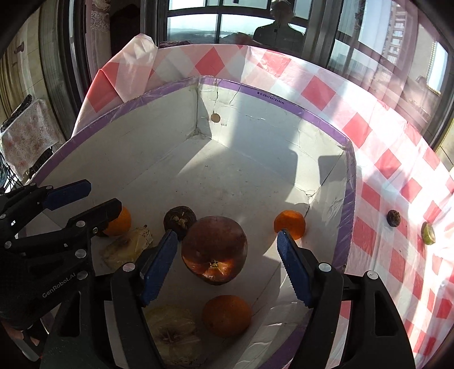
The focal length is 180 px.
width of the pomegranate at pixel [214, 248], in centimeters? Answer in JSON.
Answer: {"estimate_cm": 5.8}
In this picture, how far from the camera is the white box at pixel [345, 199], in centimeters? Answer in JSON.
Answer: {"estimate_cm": 12.6}
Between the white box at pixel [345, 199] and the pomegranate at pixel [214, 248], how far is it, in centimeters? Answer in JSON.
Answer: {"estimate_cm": 11.9}
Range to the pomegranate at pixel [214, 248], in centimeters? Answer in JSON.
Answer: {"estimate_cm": 13.6}
